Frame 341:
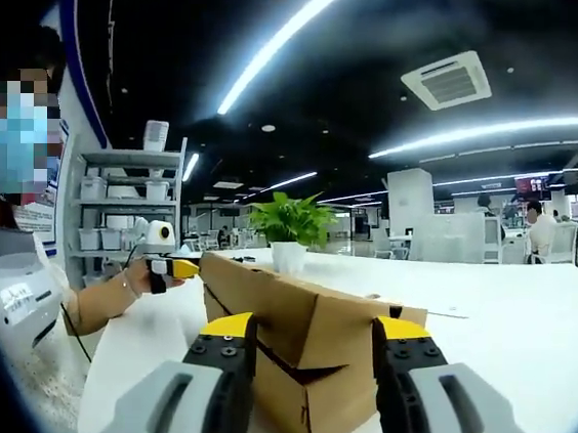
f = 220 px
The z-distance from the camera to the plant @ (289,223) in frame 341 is 0.85 meters.
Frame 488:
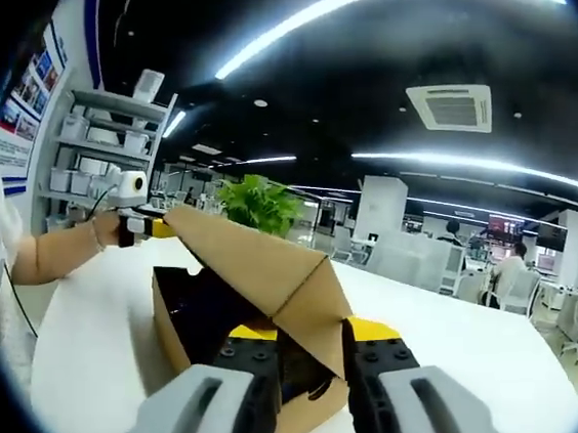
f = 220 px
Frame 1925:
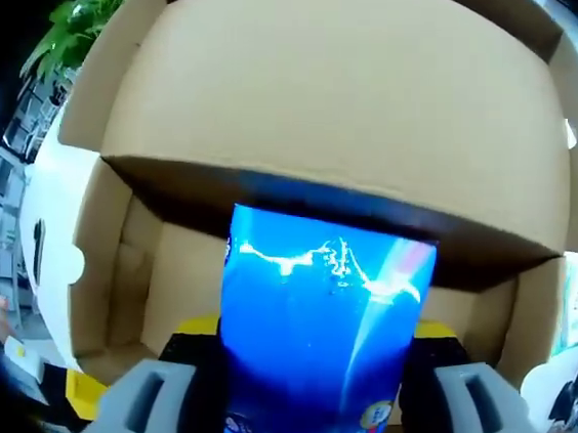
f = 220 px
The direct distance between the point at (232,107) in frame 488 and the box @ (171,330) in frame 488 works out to 3.98 meters.
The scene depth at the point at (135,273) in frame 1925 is 0.15 meters.
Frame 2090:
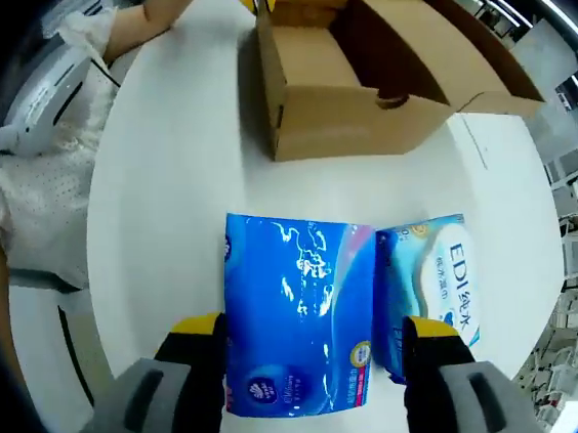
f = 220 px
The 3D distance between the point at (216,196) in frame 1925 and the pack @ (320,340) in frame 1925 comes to 0.09 meters.
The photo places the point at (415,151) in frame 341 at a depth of 3.91 meters.
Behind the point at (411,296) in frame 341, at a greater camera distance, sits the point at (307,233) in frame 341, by 0.41 meters.
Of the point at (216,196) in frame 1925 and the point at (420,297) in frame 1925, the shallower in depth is the point at (420,297) in frame 1925.
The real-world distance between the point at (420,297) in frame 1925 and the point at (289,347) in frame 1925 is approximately 0.06 meters.
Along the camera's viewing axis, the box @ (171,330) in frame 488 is 0.18 meters out.
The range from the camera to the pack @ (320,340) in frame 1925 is 0.07 meters.
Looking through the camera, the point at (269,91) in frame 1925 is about 0.07 meters away.
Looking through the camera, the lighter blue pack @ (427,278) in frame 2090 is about 0.13 meters away.
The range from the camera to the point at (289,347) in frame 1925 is 0.08 meters.
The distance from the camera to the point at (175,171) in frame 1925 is 0.09 meters.
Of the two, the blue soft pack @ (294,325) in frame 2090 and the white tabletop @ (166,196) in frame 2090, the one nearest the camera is the blue soft pack.
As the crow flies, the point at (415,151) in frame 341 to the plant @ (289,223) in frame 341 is 4.32 meters.
